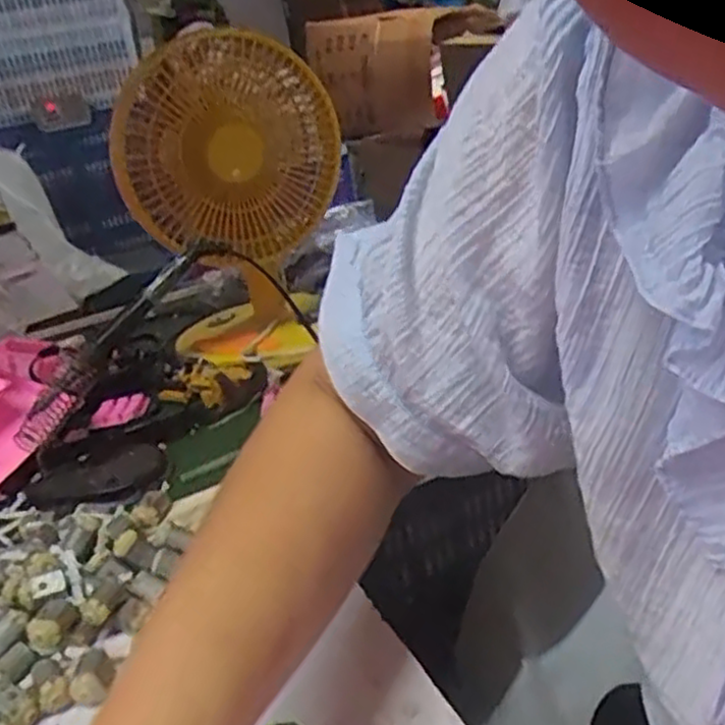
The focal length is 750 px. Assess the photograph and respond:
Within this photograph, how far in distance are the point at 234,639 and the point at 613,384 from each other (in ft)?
0.535

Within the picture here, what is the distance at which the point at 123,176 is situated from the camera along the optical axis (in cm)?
67.7

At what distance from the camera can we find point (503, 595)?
36.99 inches

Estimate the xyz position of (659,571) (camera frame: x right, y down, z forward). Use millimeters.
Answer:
(109, 77, 277)

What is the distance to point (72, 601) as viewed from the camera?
0.470 meters

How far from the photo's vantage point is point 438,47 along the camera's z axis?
1935mm

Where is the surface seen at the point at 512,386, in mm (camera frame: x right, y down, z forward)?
(60, 10, 299)

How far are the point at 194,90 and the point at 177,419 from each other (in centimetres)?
30.6

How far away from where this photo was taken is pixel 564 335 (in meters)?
0.265

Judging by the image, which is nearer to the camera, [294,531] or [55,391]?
[294,531]

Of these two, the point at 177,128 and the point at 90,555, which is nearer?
the point at 90,555

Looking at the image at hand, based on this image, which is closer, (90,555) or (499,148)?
(499,148)

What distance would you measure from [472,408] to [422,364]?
2.9cm

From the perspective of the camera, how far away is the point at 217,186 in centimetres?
73.4

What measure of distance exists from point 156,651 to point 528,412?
167 mm

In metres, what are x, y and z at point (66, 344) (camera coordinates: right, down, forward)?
(-0.337, -0.020, 0.857)

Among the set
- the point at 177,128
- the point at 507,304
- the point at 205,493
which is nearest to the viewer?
the point at 507,304

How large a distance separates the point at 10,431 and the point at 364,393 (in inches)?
18.26

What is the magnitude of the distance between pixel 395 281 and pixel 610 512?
0.127 m

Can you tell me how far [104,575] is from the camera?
0.485 metres

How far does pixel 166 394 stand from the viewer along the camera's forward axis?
0.765 m

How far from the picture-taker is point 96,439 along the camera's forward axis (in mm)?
702

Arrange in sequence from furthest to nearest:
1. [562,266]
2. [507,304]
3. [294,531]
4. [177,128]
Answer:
[177,128] → [294,531] → [507,304] → [562,266]
